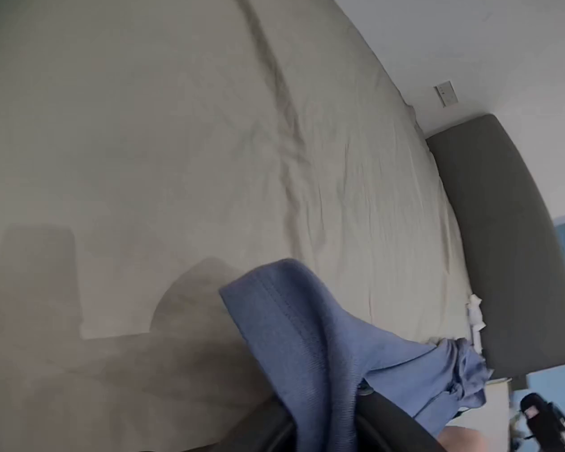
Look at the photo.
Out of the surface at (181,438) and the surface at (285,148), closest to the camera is the surface at (181,438).
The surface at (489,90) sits 104.6 centimeters from the camera.
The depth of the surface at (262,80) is 26.4 centimeters.
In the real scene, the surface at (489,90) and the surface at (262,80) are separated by 159.2 centimeters, point to point.
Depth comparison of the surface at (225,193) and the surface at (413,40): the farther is the surface at (413,40).
